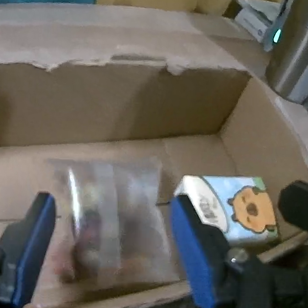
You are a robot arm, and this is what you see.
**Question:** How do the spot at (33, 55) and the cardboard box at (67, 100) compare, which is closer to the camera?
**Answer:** The cardboard box at (67, 100).

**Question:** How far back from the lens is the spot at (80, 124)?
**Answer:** 18.1 cm.

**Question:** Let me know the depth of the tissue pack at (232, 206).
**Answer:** 16.9 cm.

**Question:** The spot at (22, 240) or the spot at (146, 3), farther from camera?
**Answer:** The spot at (146, 3).

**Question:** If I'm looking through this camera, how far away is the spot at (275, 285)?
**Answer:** 7.3 cm.

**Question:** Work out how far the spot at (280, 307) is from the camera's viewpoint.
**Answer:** 7.2 cm.

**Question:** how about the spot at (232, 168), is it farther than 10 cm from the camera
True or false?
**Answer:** True.

